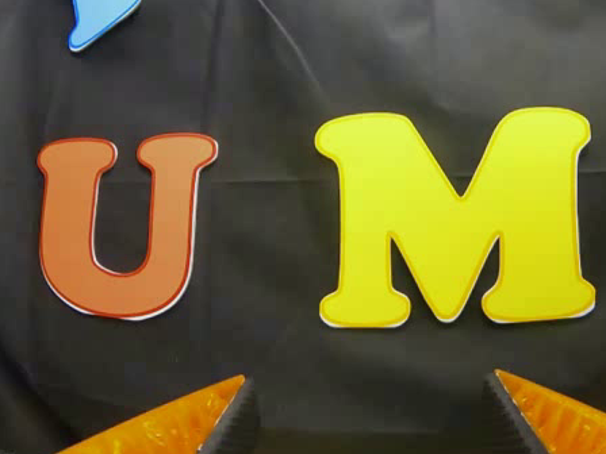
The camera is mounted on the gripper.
Compute the norm of the vector from the surface at <318, 42> to the surface at <275, 312>. (Unit: cm) No need to be exact. Return JSON.
Answer:
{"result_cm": 36}
Compute the norm of the vector from the surface at <85, 160> to the surface at <206, 43>. (Unit: cm) No need to be exact. Return JSON.
Answer:
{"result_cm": 23}
Compute the norm of the vector from the surface at <217, 120> to the surface at <58, 426>. (Unit: cm) No need to be exact. Return JSON.
Answer:
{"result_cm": 61}
How much distance separates the camera from the surface at <85, 160>? (Unit: cm) No need to be exact. Return JSON.
Answer:
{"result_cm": 52}
What's the distance to the surface at <43, 310> from the camera position? (Unit: cm) No need to be exact. Return JSON.
Answer:
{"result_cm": 54}
